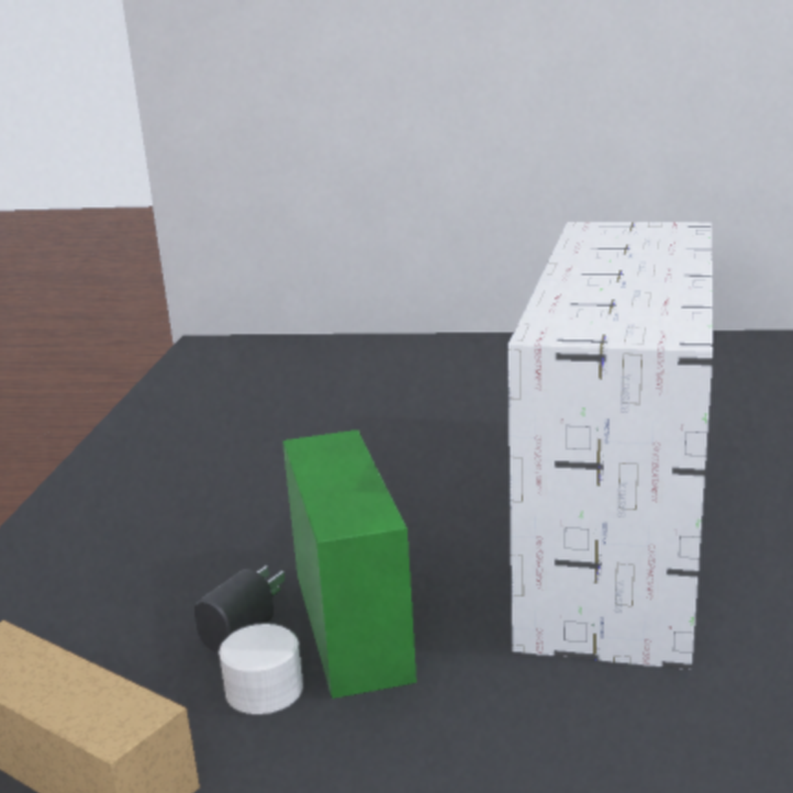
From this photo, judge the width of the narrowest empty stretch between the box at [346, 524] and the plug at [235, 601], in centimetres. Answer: 1.1 cm
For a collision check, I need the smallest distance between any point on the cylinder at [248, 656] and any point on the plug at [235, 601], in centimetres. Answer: 1.6 cm
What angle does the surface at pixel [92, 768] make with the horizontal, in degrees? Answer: 90°
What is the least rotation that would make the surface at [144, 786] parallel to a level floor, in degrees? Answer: 90°
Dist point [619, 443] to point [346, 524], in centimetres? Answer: 14.6 cm
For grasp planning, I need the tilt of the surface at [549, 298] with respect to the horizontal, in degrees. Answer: 0°
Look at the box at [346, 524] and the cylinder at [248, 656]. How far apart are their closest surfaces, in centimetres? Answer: 1.4 cm
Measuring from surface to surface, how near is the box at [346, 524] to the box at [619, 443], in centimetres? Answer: 5.9 cm
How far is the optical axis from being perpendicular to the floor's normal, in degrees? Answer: 22°
